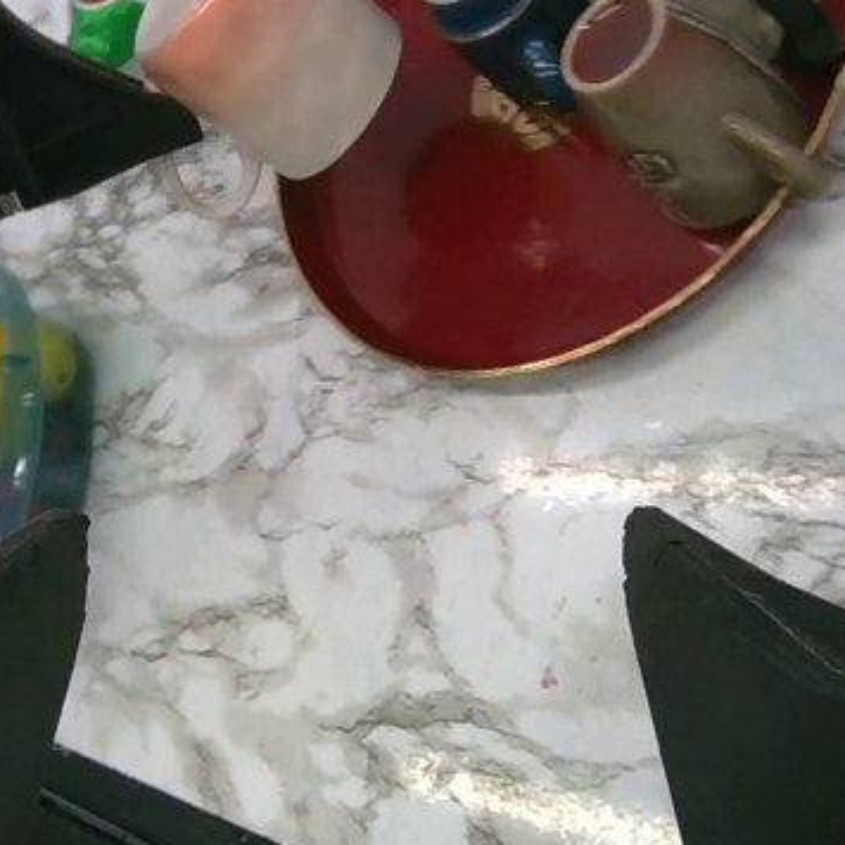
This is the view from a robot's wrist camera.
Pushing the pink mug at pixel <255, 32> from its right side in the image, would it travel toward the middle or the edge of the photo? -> the edge
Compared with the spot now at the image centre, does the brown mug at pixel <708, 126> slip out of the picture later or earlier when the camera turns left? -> earlier
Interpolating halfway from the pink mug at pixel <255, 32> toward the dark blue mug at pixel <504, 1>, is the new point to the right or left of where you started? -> right
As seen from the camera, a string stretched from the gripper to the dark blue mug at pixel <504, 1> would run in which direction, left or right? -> right
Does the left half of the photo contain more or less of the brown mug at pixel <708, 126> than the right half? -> less
